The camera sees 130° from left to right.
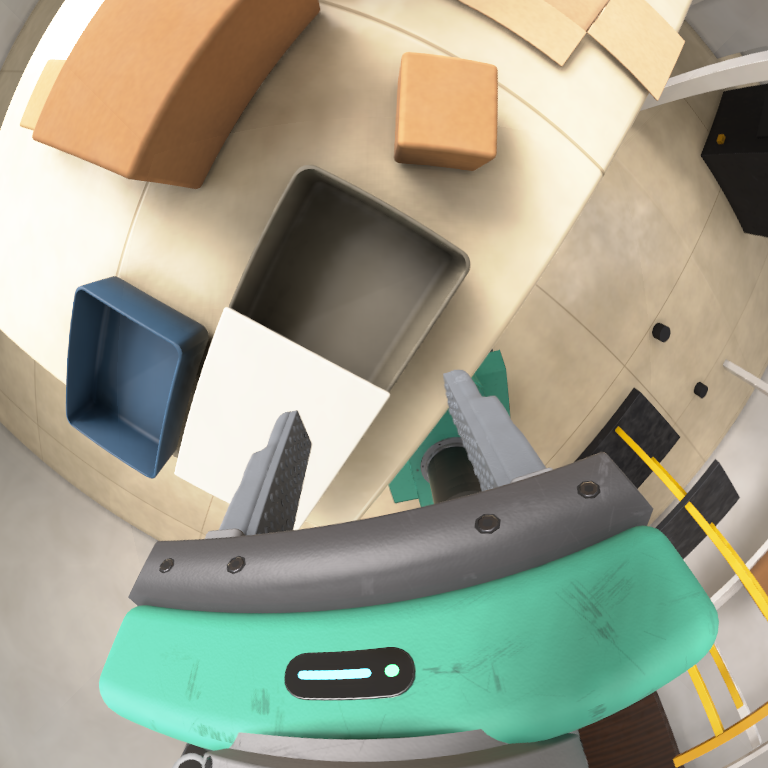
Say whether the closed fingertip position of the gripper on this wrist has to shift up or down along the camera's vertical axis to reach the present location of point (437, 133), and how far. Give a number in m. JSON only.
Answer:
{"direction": "up", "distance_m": 0.156}

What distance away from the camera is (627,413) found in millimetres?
1127

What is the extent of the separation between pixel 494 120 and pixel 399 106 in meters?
0.057

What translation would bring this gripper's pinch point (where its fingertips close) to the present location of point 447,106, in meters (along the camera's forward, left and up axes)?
(-0.003, -0.041, 0.173)

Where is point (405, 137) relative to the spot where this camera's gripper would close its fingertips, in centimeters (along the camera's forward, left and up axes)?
(0.6, -1.7, 15.2)

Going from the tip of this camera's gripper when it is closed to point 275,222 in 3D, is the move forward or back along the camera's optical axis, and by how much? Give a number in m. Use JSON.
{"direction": "forward", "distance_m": 0.031}

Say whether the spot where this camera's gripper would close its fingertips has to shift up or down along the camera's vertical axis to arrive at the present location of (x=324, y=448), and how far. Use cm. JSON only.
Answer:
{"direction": "down", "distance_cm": 3.3}

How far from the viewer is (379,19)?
15.0 centimetres

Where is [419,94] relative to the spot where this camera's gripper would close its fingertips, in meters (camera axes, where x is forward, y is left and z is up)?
(-0.006, -0.025, 0.179)

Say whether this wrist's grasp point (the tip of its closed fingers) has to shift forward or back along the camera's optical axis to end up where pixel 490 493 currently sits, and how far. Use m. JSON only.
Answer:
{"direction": "back", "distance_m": 0.091}

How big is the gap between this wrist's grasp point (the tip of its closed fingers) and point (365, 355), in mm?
117

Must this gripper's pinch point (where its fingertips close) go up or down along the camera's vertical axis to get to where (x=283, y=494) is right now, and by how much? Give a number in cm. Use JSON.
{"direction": "down", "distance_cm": 2.6}

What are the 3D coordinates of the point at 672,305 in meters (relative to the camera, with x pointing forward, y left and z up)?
(1.036, -1.209, 0.329)

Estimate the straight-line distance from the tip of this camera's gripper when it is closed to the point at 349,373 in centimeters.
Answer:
6.4

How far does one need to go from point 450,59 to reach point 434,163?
0.076m

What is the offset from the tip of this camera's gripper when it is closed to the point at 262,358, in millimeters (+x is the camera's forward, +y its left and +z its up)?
(52, 72, 28)

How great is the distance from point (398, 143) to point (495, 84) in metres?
0.076

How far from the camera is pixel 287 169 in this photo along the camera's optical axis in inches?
8.05

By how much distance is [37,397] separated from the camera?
1148mm

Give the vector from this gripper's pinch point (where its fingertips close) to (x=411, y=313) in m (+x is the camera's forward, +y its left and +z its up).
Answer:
(0.098, -0.025, 0.065)
